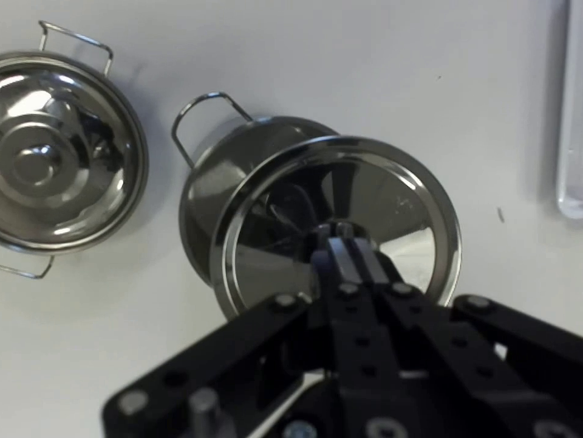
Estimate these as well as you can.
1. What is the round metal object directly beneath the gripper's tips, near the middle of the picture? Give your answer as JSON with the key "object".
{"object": "lid"}
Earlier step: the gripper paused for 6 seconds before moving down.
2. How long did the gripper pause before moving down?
6 seconds
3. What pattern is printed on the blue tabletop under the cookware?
The tabletop is plain white, not blue.
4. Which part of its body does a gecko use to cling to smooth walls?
A gecko clings to smooth walls with its toe pads.
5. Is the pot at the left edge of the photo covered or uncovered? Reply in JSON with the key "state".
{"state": "covered"}
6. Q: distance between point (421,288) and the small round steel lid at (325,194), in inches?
Approximately 2 inches.
